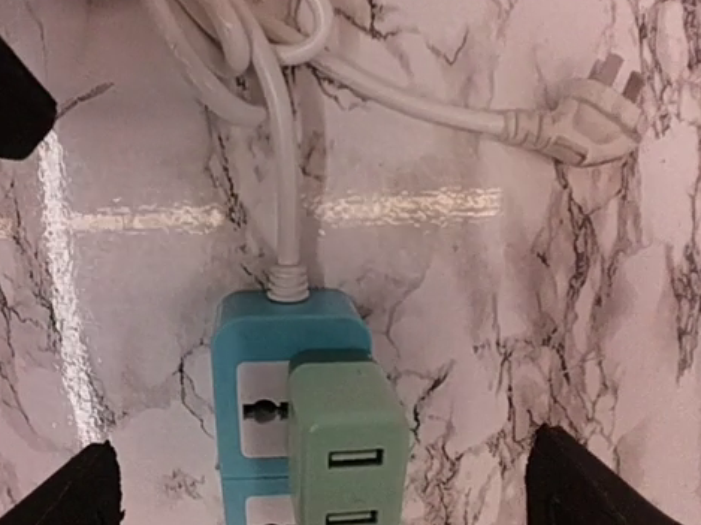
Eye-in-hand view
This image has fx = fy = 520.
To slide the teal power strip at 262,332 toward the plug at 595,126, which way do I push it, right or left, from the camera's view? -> right
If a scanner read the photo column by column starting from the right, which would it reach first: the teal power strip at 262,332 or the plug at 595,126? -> the plug
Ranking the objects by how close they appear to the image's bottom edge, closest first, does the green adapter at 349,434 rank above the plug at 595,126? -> yes
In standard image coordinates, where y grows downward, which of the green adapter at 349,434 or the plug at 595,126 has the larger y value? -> the green adapter
